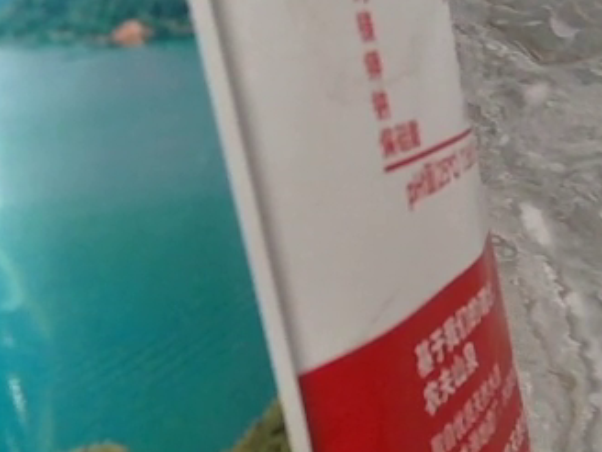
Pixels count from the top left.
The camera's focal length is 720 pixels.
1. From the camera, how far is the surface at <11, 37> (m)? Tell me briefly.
It's 0.040 m away.
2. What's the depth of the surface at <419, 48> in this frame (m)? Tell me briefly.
Its depth is about 0.057 m.
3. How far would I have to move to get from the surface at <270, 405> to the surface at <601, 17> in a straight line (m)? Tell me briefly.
They're about 0.527 m apart.
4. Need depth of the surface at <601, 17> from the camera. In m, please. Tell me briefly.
The surface at <601, 17> sits about 0.501 m away.
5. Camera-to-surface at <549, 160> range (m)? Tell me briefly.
The surface at <549, 160> sits about 0.427 m away.
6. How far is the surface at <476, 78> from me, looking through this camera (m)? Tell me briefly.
Approximately 0.493 m.
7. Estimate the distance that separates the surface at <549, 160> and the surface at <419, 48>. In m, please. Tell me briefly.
I get 0.397 m.
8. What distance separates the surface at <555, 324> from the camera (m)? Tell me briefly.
It's roughly 0.357 m from the lens.
